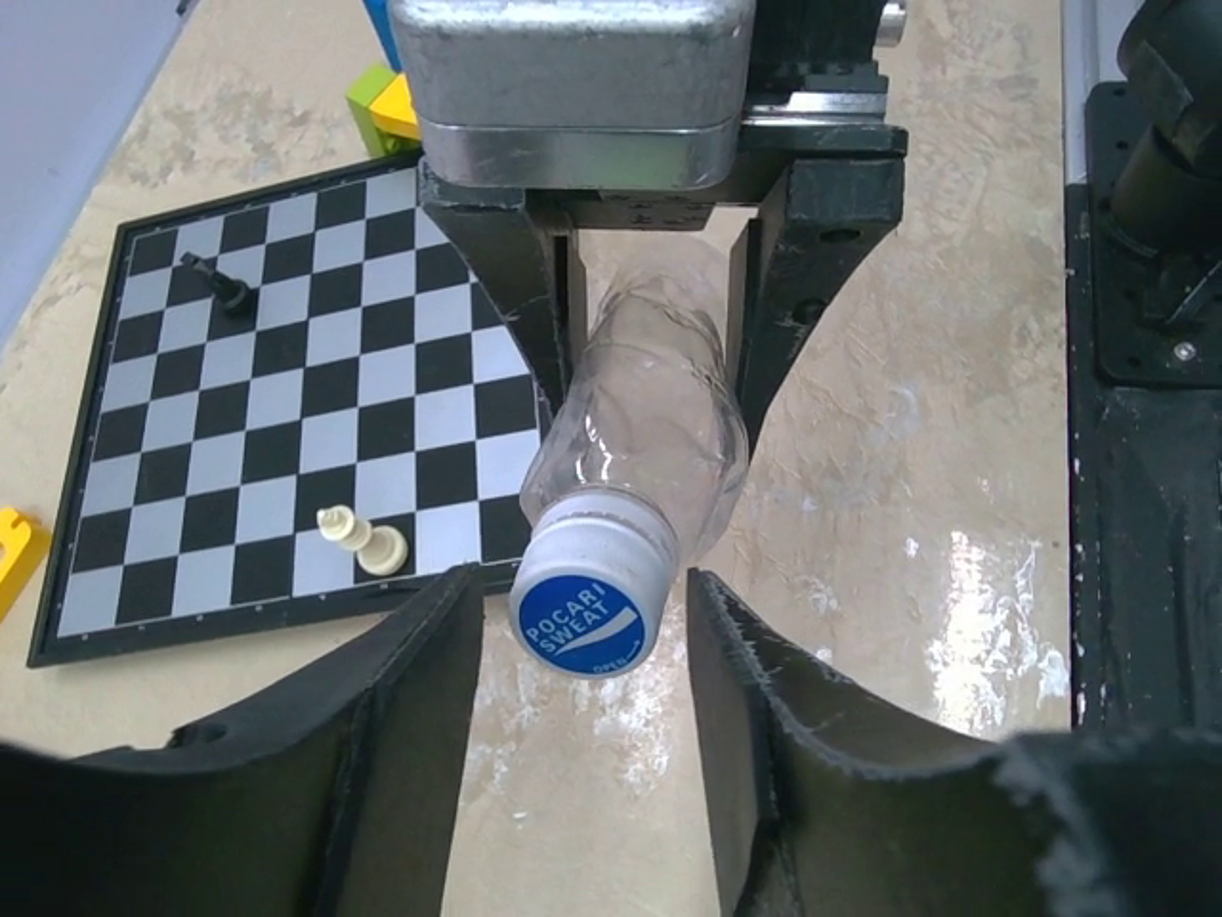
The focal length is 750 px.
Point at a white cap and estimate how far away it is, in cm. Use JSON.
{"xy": [600, 562], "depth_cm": 13.8}
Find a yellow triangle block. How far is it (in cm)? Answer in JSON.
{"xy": [23, 539], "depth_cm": 44.8}
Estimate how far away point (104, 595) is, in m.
0.415
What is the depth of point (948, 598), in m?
0.353
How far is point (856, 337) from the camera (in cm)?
41.5
